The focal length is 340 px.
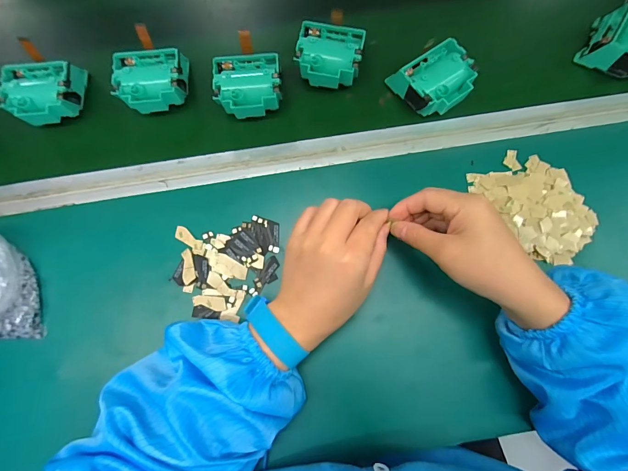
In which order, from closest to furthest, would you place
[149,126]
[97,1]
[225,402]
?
[225,402]
[149,126]
[97,1]

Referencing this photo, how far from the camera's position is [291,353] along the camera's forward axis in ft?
0.991

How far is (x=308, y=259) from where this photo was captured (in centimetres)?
28.4

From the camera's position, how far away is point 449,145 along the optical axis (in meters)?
0.390

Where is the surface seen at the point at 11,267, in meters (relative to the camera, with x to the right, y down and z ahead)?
(-0.308, 0.033, 0.343)

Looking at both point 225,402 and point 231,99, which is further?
point 231,99

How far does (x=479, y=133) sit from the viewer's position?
391 millimetres

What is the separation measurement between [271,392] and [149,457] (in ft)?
0.321

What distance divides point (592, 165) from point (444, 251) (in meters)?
0.555

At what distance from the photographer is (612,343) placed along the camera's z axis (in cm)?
24.7

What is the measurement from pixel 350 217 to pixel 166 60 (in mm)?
289

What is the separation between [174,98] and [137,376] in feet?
0.970

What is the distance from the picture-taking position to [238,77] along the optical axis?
375 mm

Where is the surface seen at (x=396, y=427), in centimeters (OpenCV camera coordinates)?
(8.1, 18.9, 33.3)

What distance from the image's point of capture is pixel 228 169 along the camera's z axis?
15.36 inches

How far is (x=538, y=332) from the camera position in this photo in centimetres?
27.1

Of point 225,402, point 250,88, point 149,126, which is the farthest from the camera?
point 149,126

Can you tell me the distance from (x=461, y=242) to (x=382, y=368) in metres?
0.156

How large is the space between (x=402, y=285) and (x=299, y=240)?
0.133m

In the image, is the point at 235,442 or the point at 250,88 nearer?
the point at 235,442

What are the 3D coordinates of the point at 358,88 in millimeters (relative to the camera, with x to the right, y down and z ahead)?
(54, -180, 413)

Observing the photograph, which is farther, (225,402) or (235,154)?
(235,154)

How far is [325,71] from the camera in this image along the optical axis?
386mm
